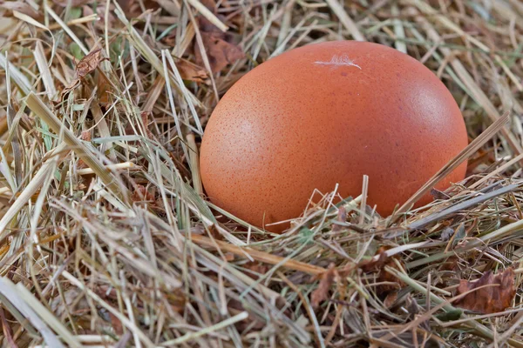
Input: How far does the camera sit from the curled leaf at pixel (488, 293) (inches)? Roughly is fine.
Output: 6 in
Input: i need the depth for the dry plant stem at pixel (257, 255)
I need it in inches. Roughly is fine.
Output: 6 in
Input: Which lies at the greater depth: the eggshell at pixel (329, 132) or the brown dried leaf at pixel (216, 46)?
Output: the brown dried leaf
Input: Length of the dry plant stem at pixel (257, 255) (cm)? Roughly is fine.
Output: 3 cm
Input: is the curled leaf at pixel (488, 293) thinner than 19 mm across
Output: yes
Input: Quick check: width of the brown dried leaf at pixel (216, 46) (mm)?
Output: 12 mm
